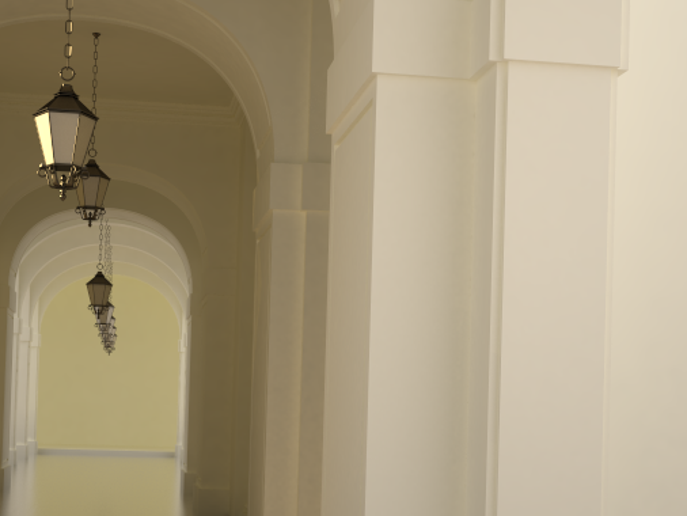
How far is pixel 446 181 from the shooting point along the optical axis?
655 cm

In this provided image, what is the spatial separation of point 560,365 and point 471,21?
6.34 feet

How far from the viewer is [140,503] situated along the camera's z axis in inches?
814

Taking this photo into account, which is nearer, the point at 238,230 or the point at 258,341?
the point at 258,341

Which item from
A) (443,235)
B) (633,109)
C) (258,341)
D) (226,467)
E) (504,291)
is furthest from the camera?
(226,467)

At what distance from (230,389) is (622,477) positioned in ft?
38.5

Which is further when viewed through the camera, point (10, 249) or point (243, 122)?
point (10, 249)

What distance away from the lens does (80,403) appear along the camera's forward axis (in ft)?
146

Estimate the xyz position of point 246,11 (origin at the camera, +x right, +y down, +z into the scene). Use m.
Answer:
(-0.90, -2.23, 11.11)

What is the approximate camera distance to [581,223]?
6234mm

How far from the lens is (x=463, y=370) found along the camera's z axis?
6439 millimetres

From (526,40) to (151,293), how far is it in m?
40.2

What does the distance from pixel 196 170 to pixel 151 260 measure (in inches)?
685

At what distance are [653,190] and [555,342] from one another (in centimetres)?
253

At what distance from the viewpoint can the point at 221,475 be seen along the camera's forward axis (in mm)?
18919

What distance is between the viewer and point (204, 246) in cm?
1988

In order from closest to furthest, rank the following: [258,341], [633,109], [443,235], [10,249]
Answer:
[443,235]
[633,109]
[258,341]
[10,249]

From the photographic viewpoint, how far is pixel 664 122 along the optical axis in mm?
8346

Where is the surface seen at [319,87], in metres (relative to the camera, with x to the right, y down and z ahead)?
(-0.22, -1.54, 11.05)

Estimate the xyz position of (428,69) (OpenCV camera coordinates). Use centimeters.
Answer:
(45, -100, 656)

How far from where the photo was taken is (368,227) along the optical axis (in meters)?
6.59

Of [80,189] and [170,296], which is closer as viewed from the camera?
[80,189]

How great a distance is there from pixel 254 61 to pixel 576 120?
5293 millimetres
